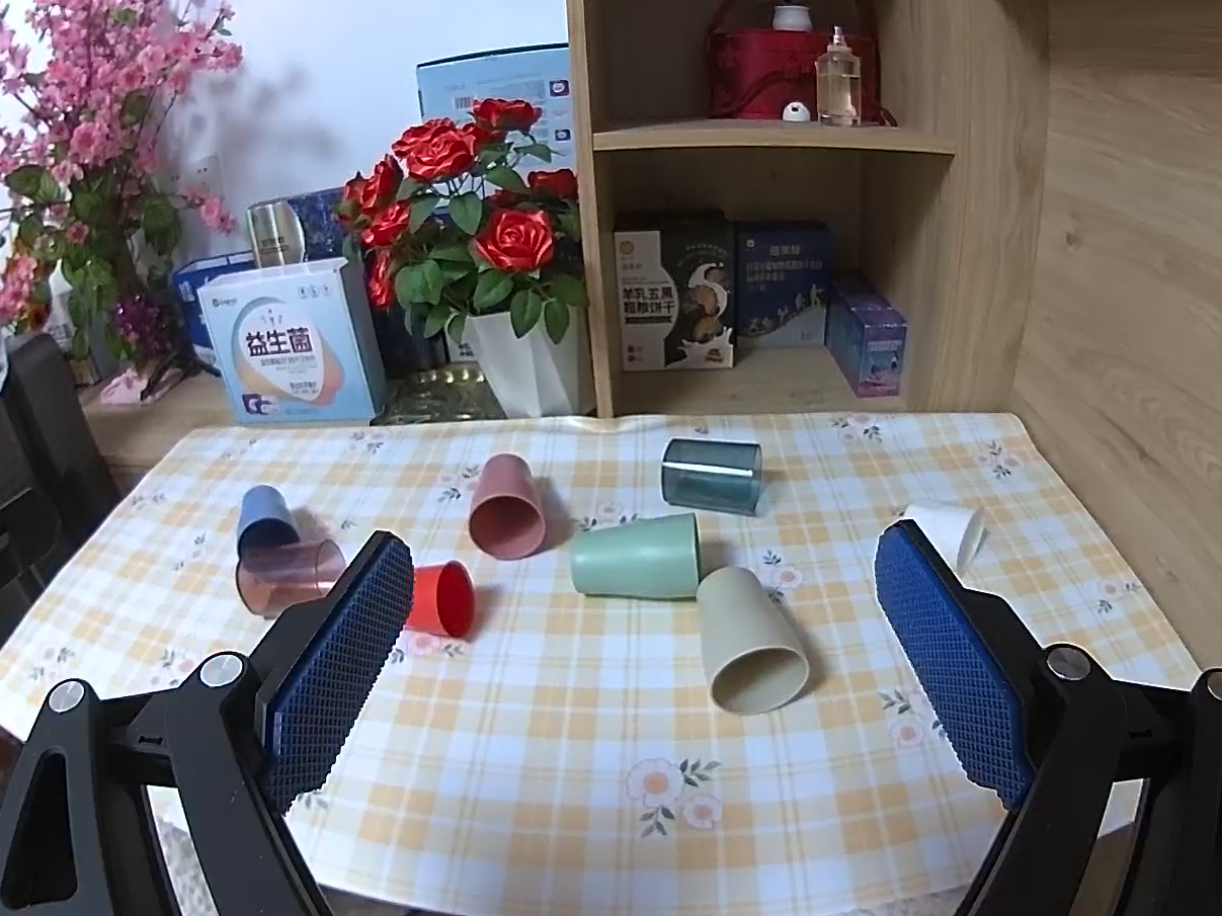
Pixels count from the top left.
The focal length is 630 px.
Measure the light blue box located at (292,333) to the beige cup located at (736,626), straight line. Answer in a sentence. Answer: The actual distance between the light blue box located at (292,333) and the beige cup located at (736,626) is close to 0.749 m.
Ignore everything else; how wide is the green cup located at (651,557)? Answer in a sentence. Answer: From the image, the width of the green cup located at (651,557) is estimated at 0.063 m.
